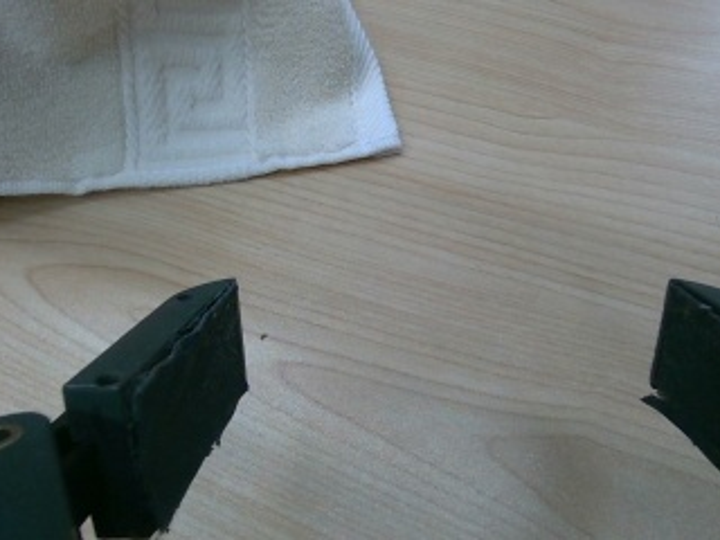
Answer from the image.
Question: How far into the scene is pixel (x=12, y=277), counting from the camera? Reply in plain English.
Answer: Its depth is about 160 millimetres.

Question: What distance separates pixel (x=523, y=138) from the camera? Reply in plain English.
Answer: Around 179 millimetres.

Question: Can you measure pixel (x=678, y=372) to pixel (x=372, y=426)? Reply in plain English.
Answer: 72 millimetres or so.

